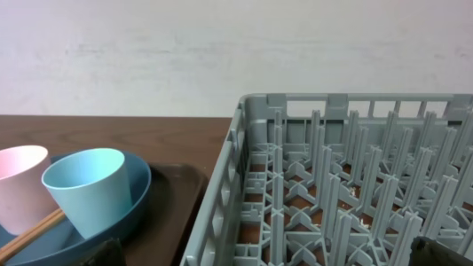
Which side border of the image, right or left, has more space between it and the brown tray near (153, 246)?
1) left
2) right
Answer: 2
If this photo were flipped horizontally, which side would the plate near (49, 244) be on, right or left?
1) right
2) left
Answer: 1
